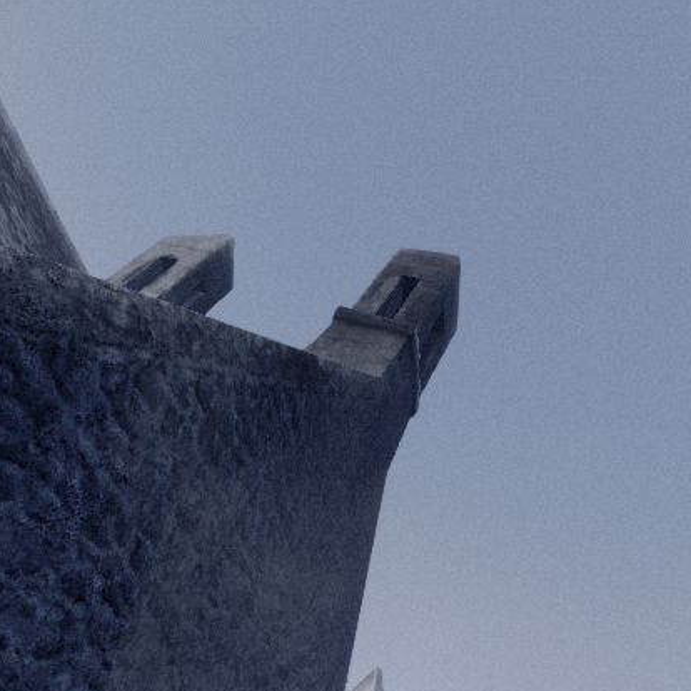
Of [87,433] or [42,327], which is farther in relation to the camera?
[87,433]

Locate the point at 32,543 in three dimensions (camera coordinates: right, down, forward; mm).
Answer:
(-1544, 982, 2560)

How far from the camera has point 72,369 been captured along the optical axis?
2545 mm

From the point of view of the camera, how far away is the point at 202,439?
367cm

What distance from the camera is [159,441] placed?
128 inches

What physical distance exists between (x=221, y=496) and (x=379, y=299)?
18.1 ft

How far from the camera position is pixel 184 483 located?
359cm

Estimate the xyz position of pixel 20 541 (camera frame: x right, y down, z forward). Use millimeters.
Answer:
(-1562, 949, 2495)

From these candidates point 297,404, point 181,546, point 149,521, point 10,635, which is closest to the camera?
point 10,635

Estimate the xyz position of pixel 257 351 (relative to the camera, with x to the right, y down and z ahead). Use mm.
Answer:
(-684, 62, 4140)

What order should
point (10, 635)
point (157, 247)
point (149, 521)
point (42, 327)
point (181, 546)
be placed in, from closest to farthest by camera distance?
1. point (42, 327)
2. point (10, 635)
3. point (149, 521)
4. point (181, 546)
5. point (157, 247)

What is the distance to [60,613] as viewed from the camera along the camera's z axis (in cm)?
284

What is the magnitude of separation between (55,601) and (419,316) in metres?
6.64

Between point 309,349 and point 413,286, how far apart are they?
2587 mm

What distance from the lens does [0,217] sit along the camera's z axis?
6590 mm

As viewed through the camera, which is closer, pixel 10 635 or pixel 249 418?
pixel 10 635

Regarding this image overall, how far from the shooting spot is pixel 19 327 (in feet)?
7.39

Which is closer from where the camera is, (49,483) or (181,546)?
(49,483)

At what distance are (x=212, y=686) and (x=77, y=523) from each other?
3011 millimetres

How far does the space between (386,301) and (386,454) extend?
2.64 metres

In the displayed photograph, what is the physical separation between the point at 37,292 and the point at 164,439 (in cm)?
128

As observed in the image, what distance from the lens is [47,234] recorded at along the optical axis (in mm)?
8525

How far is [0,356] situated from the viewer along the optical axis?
2.20m
